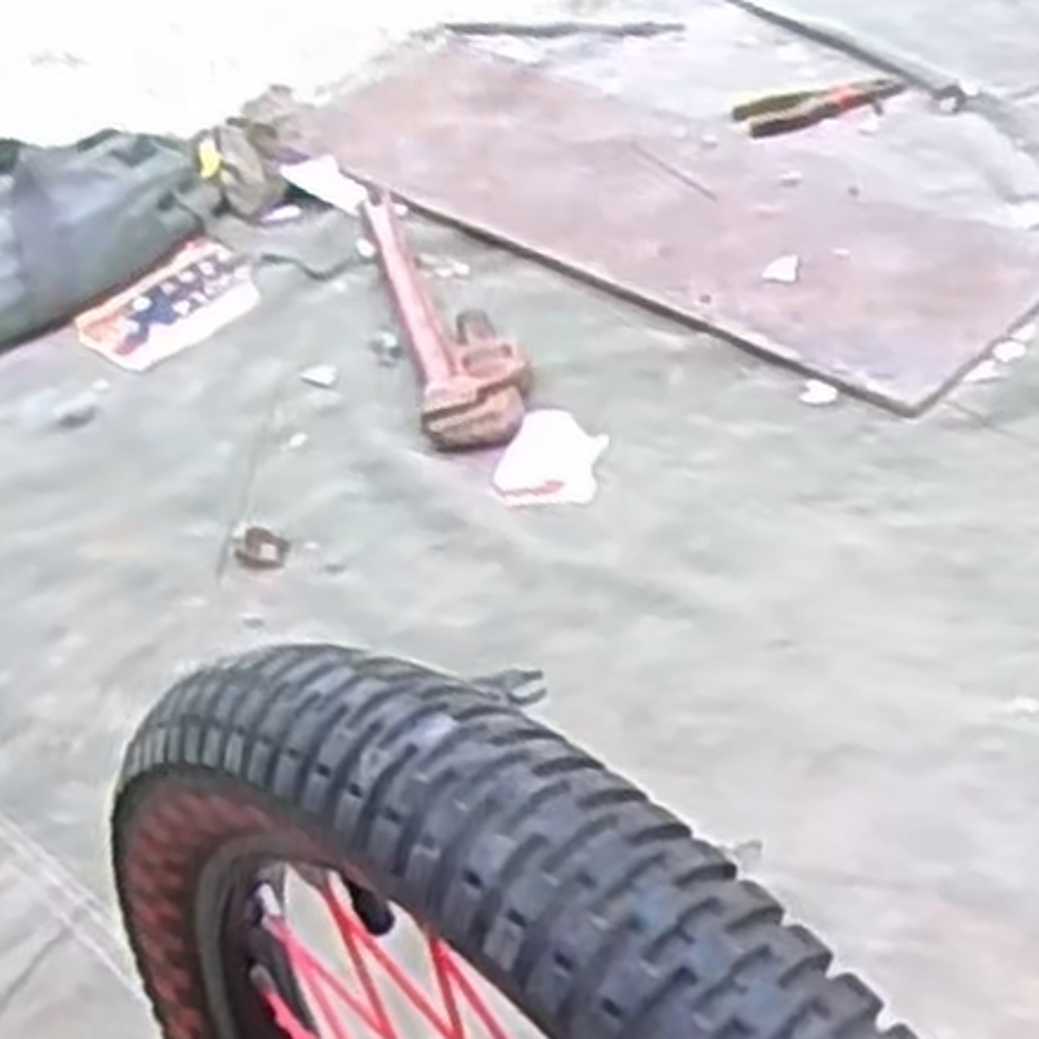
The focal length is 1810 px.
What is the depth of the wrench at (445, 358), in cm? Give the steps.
Edges: (376, 186), (455, 450)
Real size across the view ~ 20.8 cm
Apparent size = sqrt((455 - 376)**2 + (450 - 186)**2) = 276 px
Distance from the camera = focal length * real size / apparent size = 1810 * 20.8 / 276 = 136.4 cm
